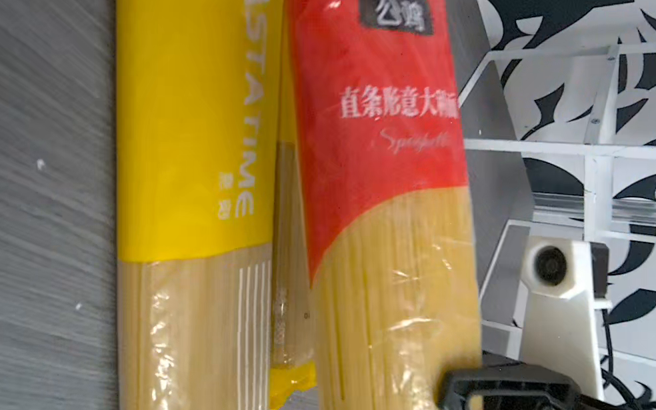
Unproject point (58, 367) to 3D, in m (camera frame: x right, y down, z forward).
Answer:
(-0.110, 0.063, 0.204)

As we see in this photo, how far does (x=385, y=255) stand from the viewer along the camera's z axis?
0.178 meters

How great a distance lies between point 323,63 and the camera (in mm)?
179

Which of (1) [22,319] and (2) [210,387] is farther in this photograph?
(2) [210,387]

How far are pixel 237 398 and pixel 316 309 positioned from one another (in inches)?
3.59

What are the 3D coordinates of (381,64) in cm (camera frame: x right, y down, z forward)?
(2.3, -5.3, 18.0)

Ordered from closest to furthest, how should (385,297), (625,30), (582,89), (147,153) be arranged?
(385,297)
(147,153)
(625,30)
(582,89)

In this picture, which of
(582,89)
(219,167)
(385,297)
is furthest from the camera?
(582,89)

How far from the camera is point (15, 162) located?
18.5 cm

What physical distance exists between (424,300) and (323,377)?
0.053m

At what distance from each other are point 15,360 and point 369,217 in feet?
0.480

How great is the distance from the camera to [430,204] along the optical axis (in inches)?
7.18

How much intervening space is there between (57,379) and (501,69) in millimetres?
669

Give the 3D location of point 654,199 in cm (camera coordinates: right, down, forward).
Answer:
(65.4, -1.1, 81.4)

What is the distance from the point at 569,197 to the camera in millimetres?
895

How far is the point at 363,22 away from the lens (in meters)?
0.180

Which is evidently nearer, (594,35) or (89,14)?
(89,14)

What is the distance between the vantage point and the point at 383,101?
179 millimetres

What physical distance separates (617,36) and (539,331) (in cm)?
50.1

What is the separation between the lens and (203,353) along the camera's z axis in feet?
0.756

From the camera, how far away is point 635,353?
0.749 m

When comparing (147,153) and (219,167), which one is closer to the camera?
(147,153)

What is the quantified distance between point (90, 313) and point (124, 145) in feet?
0.232
